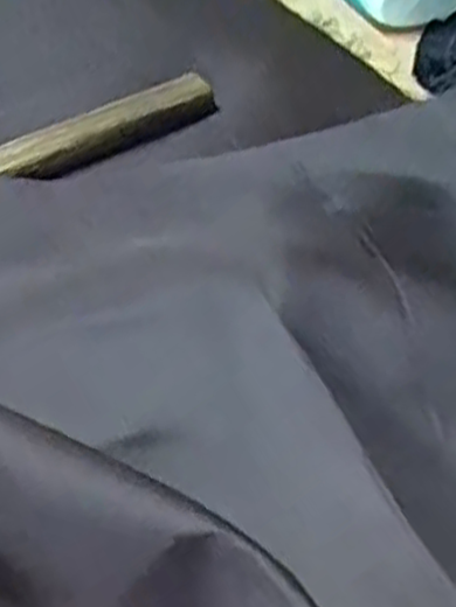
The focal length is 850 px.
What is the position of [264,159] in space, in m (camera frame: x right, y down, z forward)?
(0.020, -0.083, 0.510)

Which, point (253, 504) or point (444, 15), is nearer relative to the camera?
point (253, 504)

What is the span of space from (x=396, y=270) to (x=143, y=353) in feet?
0.453

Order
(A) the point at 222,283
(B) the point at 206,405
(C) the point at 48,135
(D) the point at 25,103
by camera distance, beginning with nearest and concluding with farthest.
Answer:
(B) the point at 206,405 < (A) the point at 222,283 < (C) the point at 48,135 < (D) the point at 25,103

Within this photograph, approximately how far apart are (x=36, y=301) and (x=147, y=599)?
7.60 inches

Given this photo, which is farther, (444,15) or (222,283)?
(444,15)

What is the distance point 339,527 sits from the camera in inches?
13.29

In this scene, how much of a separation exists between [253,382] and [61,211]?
0.539 feet

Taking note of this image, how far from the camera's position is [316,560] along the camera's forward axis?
334mm

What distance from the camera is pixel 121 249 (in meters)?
0.439

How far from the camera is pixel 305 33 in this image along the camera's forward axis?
2.273 feet

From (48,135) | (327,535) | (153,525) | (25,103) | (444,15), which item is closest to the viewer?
(153,525)

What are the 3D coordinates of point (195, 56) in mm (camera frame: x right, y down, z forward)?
(-25, -184, 652)

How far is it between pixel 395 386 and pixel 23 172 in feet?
0.870

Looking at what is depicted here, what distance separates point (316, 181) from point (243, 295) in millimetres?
108

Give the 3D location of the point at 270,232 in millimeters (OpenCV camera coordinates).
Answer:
(21, -36, 457)

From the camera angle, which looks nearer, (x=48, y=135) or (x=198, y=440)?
(x=198, y=440)

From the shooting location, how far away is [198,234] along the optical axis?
451 mm

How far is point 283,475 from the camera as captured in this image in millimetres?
353

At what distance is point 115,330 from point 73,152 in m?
0.181

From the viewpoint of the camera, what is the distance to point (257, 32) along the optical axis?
0.685 metres

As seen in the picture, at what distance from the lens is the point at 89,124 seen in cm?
54.5

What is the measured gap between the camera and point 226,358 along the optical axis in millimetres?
384
